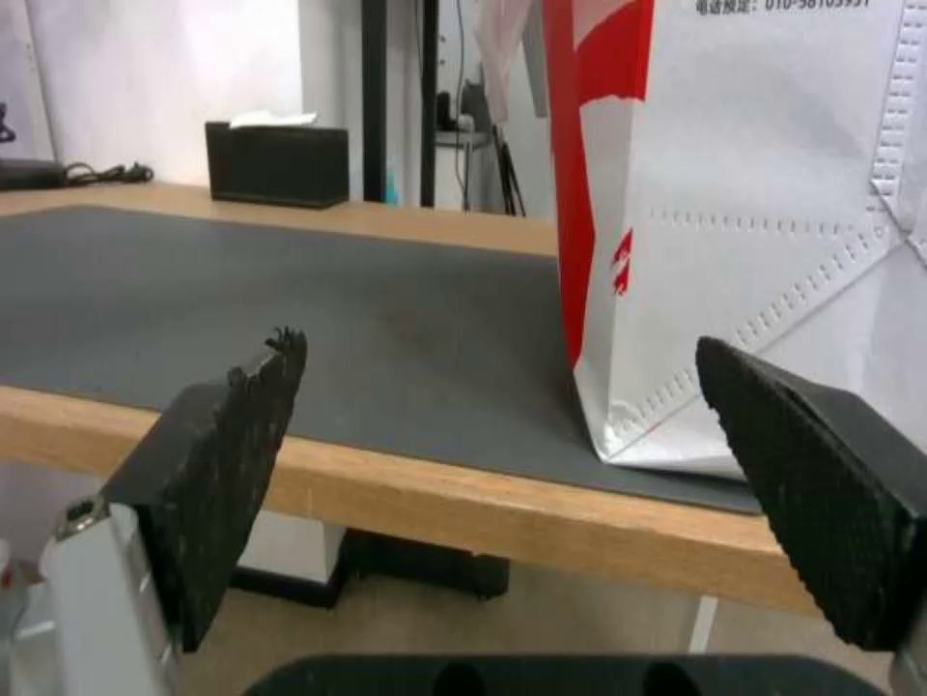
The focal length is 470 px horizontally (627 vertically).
What is the maximum extent of the black tissue box? -> 22.4 cm
At what distance from the camera does the black tissue box appear? -> 75.2 cm
Depth of the white-and-red takeout bag from the viewer? -> 20.8 cm
